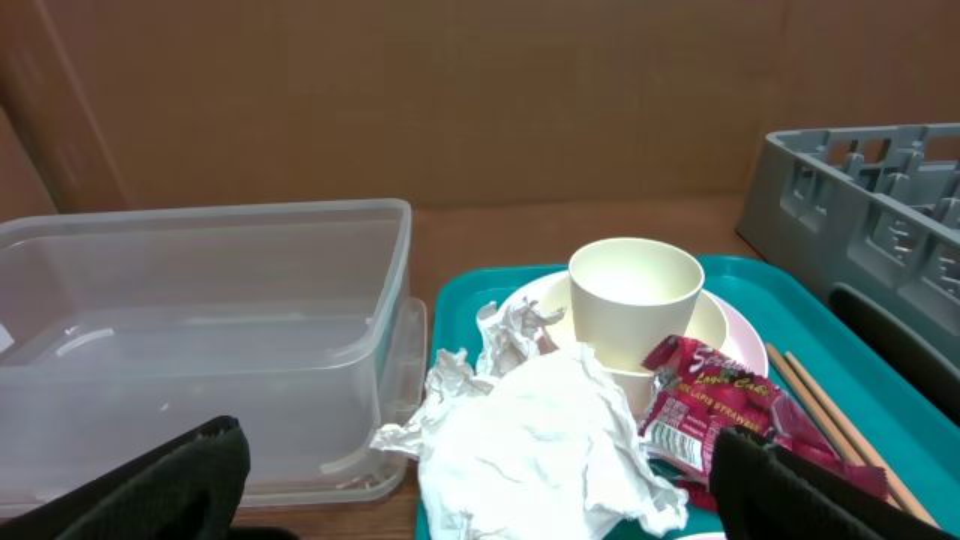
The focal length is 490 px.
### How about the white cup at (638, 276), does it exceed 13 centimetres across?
no

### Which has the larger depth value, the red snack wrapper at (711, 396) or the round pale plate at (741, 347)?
Of the red snack wrapper at (711, 396) and the round pale plate at (741, 347), the one with the larger depth is the round pale plate.

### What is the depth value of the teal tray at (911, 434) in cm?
In this image, the depth of the teal tray at (911, 434) is roughly 28.5 centimetres.

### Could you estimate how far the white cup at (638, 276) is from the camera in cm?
In camera coordinates, the white cup at (638, 276) has a depth of 30.4 centimetres.

